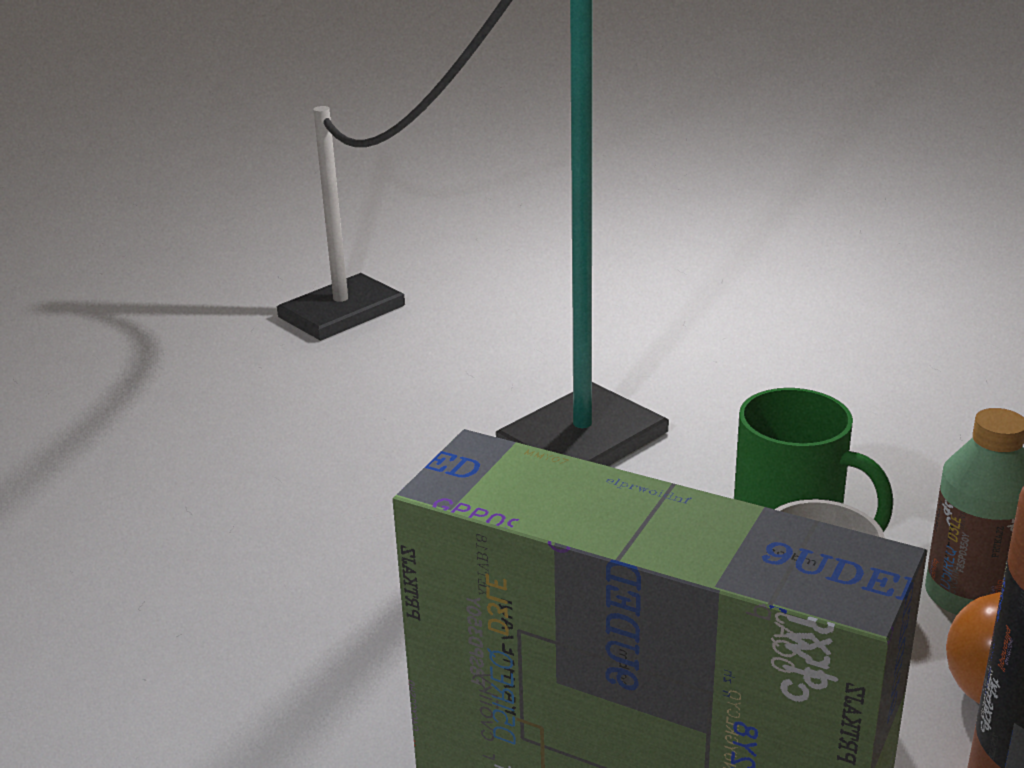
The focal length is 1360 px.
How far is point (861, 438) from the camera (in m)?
1.05
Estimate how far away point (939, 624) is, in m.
0.86
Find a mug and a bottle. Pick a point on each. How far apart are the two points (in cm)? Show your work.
Mug: at (800, 464), depth ~ 86.8 cm
Bottle: at (977, 511), depth ~ 82.6 cm
Difference across the image ~ 10.2 cm
Depth difference = 86.8 - 82.6 = 4.2 cm
Distance = sqrt(difference across the image**2 + depth difference**2) = sqrt(10.2**2 + 4.2**2) = 11.0 cm
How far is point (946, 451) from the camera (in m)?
1.03
